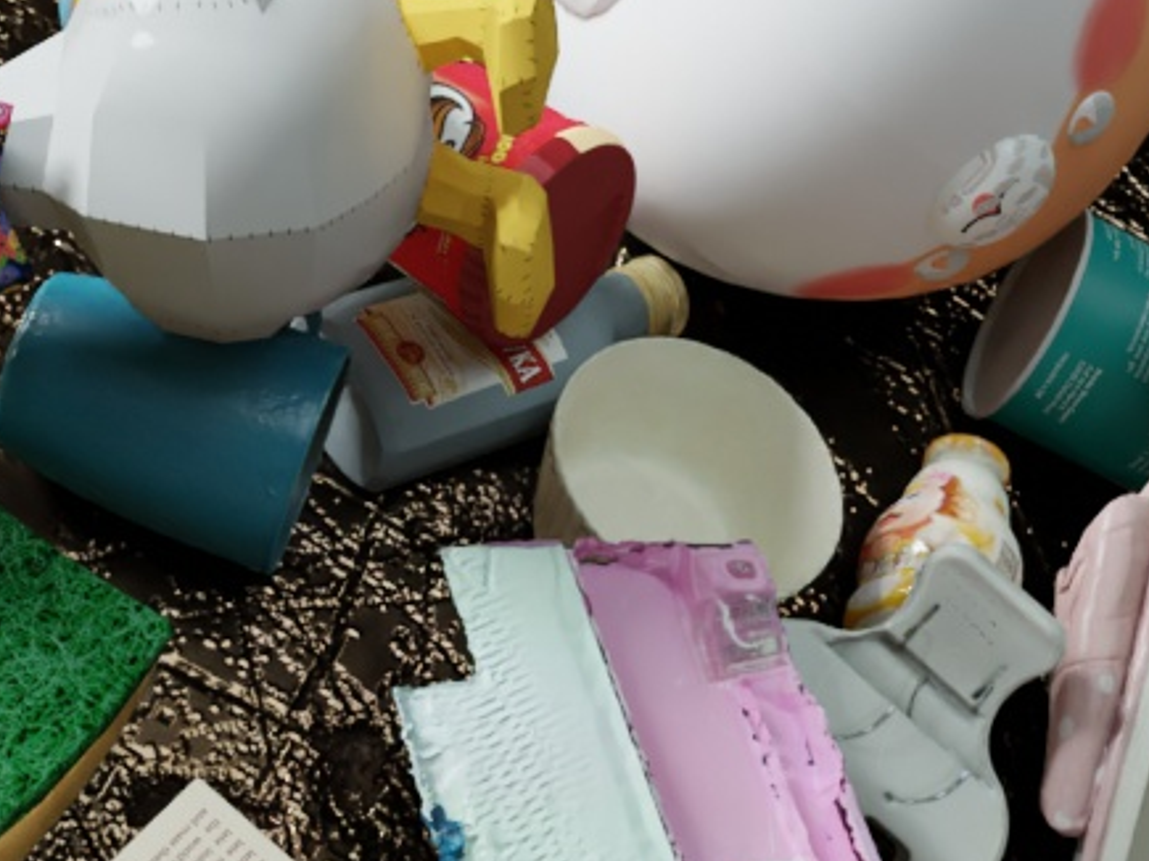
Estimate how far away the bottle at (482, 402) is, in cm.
92.2
